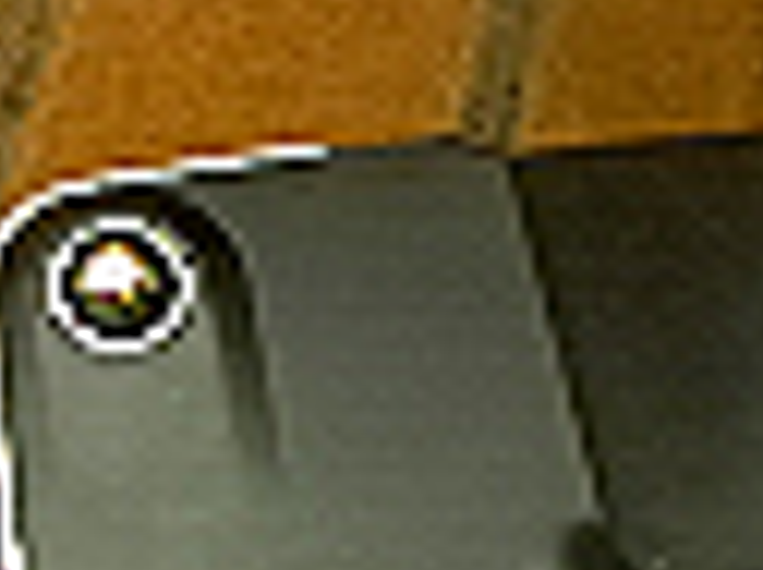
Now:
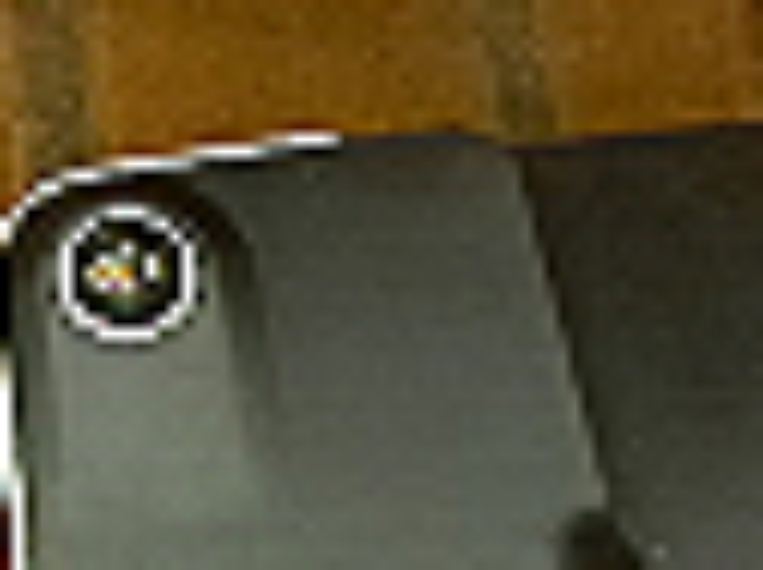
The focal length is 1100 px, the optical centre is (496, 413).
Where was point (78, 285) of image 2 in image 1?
moved
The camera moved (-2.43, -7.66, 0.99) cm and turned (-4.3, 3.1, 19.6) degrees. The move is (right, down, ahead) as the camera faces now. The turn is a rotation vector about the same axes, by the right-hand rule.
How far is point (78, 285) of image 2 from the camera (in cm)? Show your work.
Match in image 1: it moved, so can't triangulate
Depth ~ 43.1 cm
